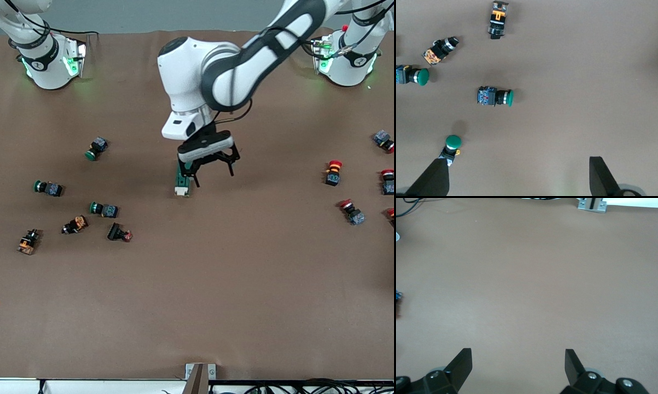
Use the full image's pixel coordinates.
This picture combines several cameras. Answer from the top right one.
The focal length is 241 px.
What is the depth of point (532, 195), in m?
0.673
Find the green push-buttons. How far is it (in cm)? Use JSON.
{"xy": [495, 97], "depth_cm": 54.1}
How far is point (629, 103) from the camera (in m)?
0.574
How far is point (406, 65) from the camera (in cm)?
53.8
